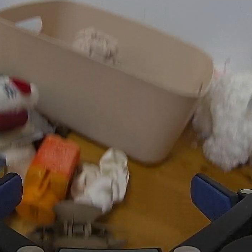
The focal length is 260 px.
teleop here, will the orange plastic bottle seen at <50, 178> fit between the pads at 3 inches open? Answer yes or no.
yes
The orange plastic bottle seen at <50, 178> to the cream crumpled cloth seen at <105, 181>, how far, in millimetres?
52
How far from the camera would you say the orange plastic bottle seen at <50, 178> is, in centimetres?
22
